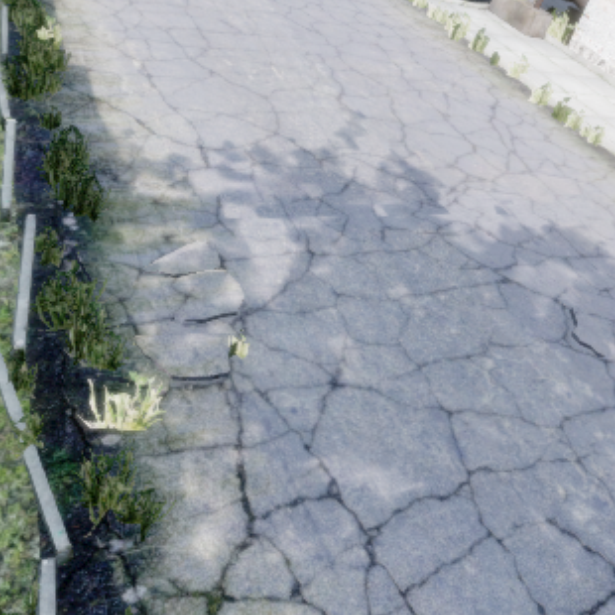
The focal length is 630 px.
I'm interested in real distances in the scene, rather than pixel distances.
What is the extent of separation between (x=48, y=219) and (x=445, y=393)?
3655 mm

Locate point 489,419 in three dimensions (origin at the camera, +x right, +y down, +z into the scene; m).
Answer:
(1.45, 0.86, 5.06)

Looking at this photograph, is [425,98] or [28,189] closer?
[28,189]

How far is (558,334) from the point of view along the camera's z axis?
610 centimetres

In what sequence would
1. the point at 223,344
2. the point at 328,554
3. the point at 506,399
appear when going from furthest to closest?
the point at 506,399, the point at 223,344, the point at 328,554

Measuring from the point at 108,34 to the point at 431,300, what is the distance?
19.8 ft

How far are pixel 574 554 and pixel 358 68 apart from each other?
810 centimetres

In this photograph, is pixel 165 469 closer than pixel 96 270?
Yes

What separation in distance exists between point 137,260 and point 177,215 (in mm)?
786

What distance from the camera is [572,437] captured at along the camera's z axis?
514 cm

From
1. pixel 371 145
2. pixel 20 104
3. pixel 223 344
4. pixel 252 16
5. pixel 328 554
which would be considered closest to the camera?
pixel 328 554

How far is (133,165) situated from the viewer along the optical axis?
6458 mm

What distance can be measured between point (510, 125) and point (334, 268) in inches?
221

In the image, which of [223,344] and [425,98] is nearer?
[223,344]

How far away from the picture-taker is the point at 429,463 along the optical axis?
4.63m

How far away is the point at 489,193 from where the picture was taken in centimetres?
795

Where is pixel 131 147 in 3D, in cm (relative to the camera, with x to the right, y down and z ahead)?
(-183, -172, 669)

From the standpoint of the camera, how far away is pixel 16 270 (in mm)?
5037

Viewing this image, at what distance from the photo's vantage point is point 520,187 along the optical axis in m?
8.31

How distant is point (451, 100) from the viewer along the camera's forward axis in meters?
10.1

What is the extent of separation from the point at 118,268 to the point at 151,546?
2.34 meters

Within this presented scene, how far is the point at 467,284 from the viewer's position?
6340 millimetres

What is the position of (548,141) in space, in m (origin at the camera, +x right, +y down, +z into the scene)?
(3.92, -2.72, 9.81)
